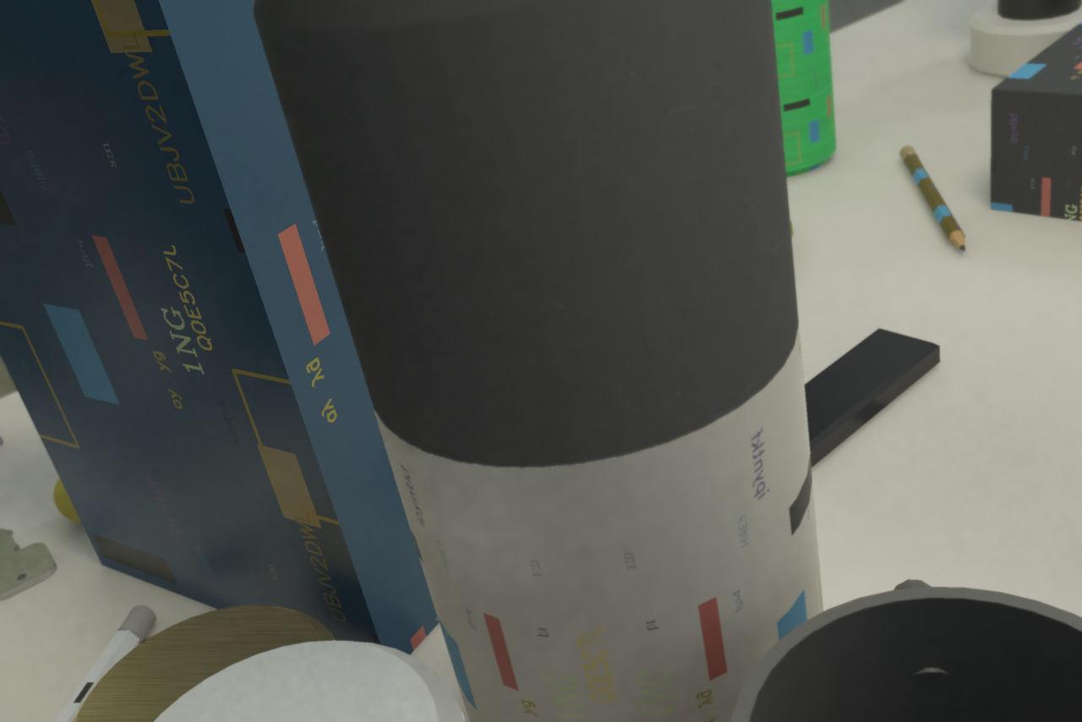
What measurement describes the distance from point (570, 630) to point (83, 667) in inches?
10.69

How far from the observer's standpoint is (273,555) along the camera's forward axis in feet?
1.25

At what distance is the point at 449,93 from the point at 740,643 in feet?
0.40

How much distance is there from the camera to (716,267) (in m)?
0.19

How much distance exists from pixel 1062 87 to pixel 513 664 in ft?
1.50

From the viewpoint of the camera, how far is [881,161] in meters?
0.68

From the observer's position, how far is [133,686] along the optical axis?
0.35 metres

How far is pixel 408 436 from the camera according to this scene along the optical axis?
0.687ft

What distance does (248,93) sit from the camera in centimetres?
29.8

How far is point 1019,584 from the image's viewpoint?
14.32 inches

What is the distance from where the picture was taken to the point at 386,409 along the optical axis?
212 millimetres

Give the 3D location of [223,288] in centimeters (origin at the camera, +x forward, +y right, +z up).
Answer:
(31.8, -8.9, 2.0)

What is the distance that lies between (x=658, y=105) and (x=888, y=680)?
4.84 inches

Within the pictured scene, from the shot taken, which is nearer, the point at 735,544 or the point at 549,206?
the point at 549,206

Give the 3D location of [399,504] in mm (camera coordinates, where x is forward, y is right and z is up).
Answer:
(372, -46, -47)

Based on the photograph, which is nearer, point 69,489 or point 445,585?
point 445,585

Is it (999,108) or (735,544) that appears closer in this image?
(735,544)
